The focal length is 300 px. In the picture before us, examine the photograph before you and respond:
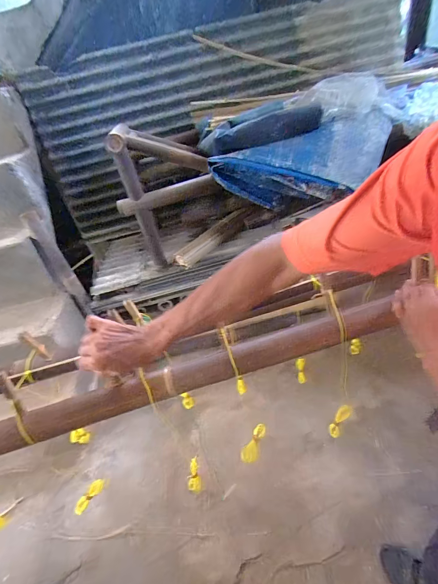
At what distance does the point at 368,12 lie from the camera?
154.2 cm

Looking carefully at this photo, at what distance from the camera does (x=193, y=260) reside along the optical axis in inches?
60.42

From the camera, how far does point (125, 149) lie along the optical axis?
1301 mm

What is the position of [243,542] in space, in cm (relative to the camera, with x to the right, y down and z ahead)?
(7.8, 81.3, 97.3)

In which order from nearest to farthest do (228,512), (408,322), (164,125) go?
(408,322)
(228,512)
(164,125)

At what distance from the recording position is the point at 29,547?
3.407ft

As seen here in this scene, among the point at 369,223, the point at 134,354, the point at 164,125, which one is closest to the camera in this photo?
the point at 369,223

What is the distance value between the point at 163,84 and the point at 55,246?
1.115m

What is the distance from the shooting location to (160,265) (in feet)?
4.871

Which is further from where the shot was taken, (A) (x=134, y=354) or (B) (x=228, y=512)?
(B) (x=228, y=512)

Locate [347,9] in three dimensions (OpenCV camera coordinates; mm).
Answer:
(619, -1367, 1451)

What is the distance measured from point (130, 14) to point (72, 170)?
834 mm

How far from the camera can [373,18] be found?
1614 mm

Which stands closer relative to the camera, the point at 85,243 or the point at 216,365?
the point at 216,365

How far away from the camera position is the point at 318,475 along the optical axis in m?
1.094

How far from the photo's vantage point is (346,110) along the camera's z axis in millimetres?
1341

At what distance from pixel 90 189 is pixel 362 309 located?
6.054ft

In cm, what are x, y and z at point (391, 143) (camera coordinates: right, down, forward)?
(78.5, -67.9, 136.6)

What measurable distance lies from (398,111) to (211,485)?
1.787 m

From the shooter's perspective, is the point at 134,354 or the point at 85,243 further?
the point at 85,243

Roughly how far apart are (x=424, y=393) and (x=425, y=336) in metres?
0.945

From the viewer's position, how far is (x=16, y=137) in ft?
4.963

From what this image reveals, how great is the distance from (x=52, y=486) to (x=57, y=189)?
156.6 cm
